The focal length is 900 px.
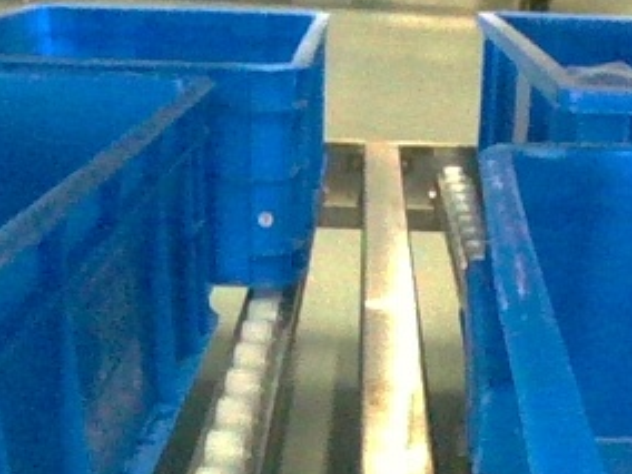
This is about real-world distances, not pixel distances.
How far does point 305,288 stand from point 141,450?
0.978ft

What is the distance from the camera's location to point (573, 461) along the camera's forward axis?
177 millimetres

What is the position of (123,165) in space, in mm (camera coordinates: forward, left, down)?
(375, 77, -28)

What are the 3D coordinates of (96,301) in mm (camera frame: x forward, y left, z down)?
(354, 84, 26)

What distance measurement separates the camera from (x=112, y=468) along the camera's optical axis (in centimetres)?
39.2

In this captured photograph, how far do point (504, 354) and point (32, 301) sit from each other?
0.484 feet

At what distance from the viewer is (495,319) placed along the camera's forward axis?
291mm

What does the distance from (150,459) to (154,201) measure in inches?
4.95

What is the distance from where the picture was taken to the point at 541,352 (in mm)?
226

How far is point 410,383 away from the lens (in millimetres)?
496

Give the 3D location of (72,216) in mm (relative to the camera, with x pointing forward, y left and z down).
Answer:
(315, 83, -6)

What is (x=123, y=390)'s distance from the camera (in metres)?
0.409

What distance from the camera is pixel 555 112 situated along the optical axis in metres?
0.590

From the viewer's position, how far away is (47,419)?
1.007 feet

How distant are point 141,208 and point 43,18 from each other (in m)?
0.648

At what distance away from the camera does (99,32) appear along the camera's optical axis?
1.002 metres

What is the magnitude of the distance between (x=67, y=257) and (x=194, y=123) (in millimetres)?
219
